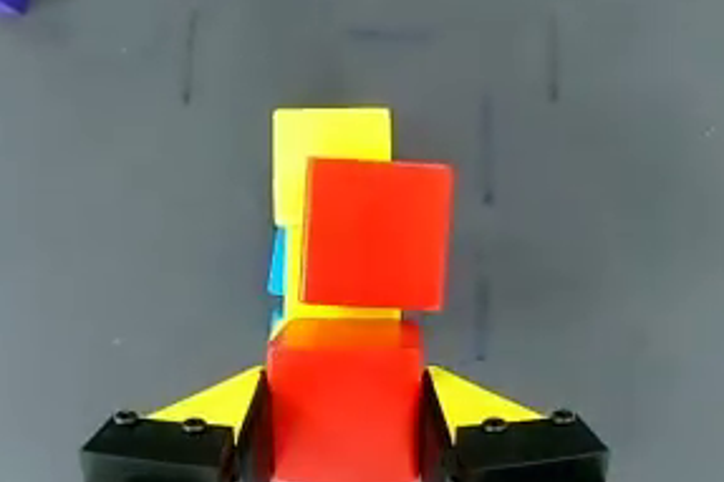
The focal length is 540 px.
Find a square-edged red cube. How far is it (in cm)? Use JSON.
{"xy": [374, 213], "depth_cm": 10.6}
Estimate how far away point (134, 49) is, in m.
0.223
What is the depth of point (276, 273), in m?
0.193
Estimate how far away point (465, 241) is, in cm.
22.2
